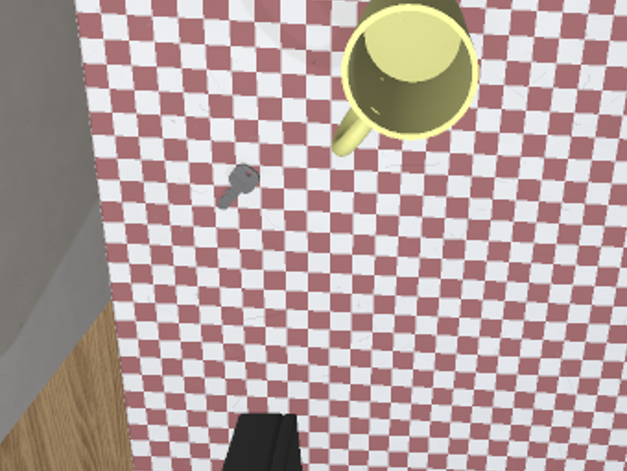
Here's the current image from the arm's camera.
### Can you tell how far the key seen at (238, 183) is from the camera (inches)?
19.4 in.

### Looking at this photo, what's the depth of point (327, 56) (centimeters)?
45.0 cm.

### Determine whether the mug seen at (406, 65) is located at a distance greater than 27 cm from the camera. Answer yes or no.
Yes.

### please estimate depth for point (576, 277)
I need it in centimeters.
That's 49.1 cm.

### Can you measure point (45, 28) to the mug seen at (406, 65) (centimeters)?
Close to 78.9 cm.

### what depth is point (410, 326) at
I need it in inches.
I'd estimate 20.7 in.

